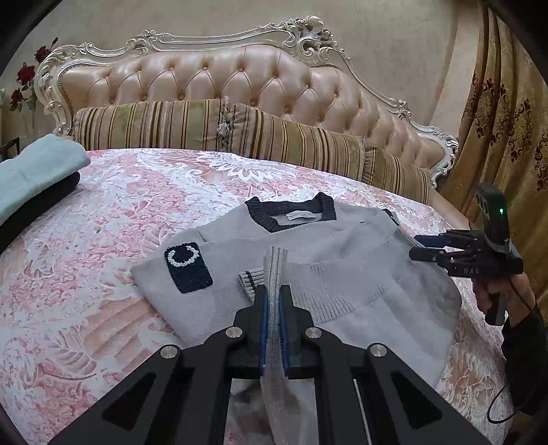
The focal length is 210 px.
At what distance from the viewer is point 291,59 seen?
2.070 ft

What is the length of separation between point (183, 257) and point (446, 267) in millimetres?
299

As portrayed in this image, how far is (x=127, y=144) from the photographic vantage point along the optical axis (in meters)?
0.462

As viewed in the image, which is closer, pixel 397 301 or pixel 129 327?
pixel 129 327

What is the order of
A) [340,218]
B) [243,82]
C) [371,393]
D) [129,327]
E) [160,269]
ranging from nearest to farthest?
[371,393] < [129,327] < [160,269] < [340,218] < [243,82]

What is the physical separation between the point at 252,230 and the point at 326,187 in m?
0.227

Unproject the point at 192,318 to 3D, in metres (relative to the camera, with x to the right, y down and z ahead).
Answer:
(-0.053, 0.055, 0.128)

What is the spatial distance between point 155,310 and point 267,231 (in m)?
0.139

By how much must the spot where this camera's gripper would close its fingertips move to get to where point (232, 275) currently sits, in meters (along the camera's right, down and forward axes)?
(-0.030, -0.004, 0.032)

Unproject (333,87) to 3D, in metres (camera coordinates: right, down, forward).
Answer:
(0.264, -0.631, 0.697)

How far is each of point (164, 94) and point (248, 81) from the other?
30.2 centimetres

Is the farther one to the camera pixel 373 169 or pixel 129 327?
pixel 373 169

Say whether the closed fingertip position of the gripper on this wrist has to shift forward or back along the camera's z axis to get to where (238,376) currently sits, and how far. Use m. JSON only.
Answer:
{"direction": "back", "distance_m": 0.065}

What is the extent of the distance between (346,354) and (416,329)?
0.167 meters

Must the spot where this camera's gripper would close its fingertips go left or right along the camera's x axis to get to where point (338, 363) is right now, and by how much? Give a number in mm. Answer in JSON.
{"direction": "right", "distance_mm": 23}

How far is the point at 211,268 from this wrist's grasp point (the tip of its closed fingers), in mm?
57

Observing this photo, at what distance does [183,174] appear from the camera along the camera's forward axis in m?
0.286

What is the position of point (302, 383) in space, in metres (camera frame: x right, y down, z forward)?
(0.020, 0.090, 0.106)

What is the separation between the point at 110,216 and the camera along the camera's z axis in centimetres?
18.6

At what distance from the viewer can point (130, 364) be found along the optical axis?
3.91 inches

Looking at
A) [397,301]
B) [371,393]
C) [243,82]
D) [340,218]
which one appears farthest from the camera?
[243,82]

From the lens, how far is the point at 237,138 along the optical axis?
0.570 metres

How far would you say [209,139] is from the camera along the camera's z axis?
554 millimetres

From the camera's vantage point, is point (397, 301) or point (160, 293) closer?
point (160, 293)

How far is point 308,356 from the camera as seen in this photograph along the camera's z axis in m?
0.069

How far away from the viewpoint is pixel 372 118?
78.7 centimetres

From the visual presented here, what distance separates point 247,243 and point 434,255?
9.48 inches
